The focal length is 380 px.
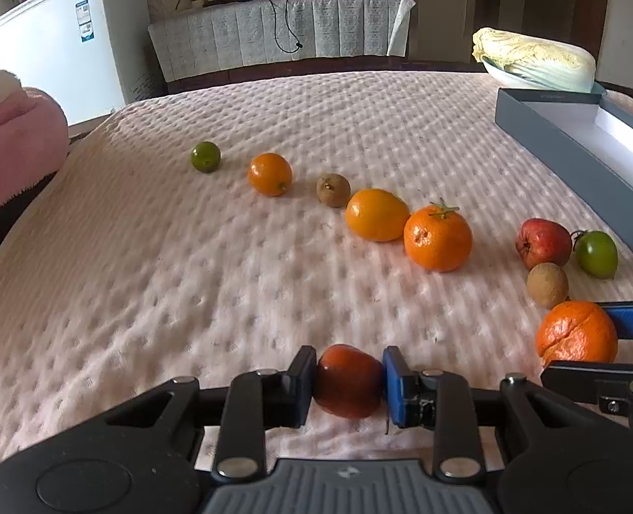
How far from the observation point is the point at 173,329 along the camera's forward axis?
192 mm

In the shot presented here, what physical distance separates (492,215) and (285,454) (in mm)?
207

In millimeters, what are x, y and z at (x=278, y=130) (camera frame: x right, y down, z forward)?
(-40, -128, 367)

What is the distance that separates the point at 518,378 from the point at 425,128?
31.6cm

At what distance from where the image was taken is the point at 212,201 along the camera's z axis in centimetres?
28.3

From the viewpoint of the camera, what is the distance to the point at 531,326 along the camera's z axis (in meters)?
0.174

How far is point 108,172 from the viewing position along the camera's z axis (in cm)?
34.2

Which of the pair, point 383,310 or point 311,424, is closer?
point 311,424

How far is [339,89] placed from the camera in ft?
1.484

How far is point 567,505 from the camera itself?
0.039 m

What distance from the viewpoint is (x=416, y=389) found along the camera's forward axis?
0.108m

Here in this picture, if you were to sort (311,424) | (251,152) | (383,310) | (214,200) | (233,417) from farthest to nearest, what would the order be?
(251,152)
(214,200)
(383,310)
(311,424)
(233,417)

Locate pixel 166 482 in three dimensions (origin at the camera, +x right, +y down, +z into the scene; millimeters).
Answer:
(-26, 38, 52)

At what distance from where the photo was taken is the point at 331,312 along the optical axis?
0.640 ft

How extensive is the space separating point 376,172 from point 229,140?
15.8cm

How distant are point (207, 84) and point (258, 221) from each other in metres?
1.710

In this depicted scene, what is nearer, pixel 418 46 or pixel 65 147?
pixel 65 147
